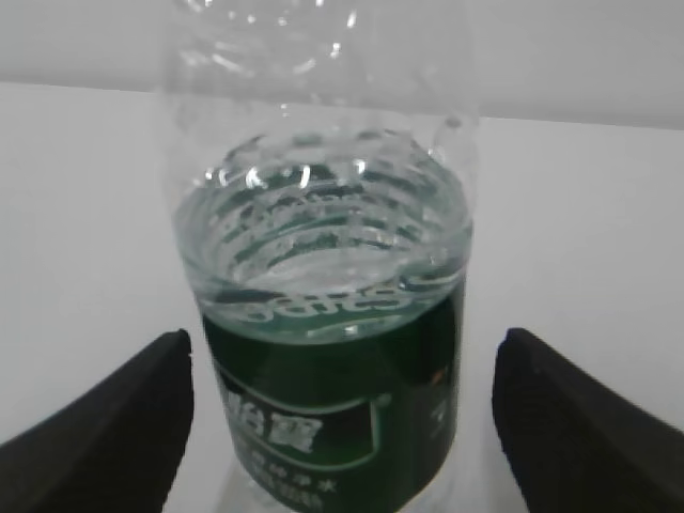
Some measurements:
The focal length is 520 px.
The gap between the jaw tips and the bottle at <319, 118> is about 27.1 centimeters.
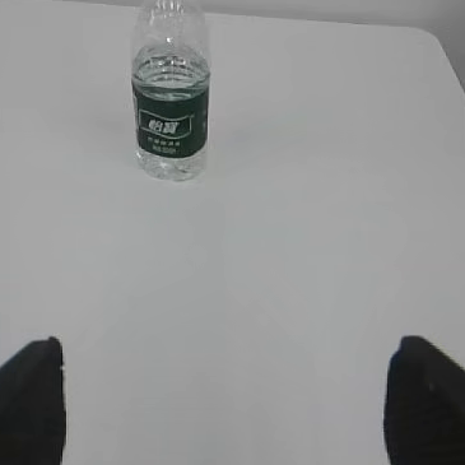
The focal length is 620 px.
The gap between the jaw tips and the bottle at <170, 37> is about 36.2 centimeters.
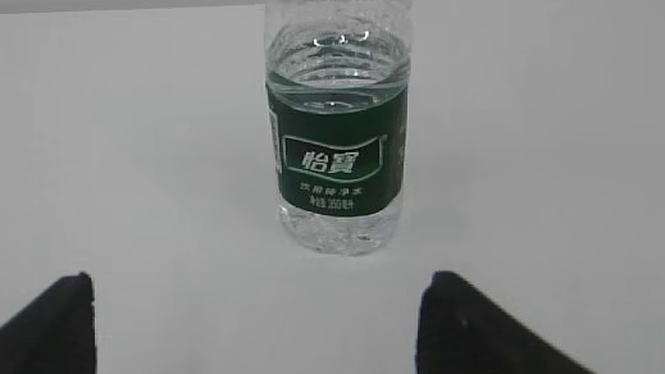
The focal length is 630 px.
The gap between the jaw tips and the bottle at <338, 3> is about 14.2 centimeters.
